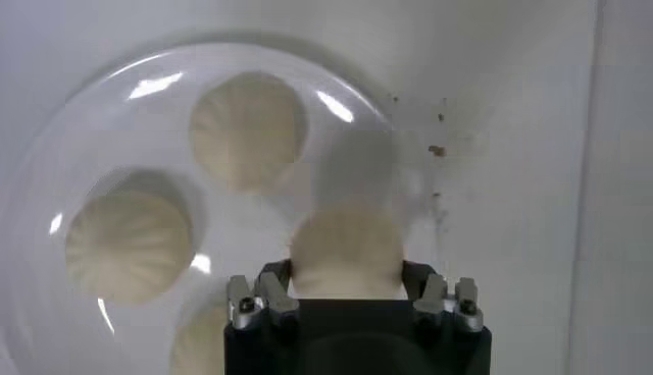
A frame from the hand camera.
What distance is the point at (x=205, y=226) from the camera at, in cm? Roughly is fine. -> The depth is 27 centimetres.
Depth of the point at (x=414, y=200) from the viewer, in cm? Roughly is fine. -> That's 28 centimetres.
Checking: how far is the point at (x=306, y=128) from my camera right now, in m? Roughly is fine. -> That's 0.27 metres.
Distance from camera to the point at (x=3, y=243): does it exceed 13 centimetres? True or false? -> true
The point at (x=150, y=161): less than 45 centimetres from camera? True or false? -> true
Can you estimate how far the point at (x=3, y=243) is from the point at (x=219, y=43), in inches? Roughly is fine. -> My estimate is 8 inches.
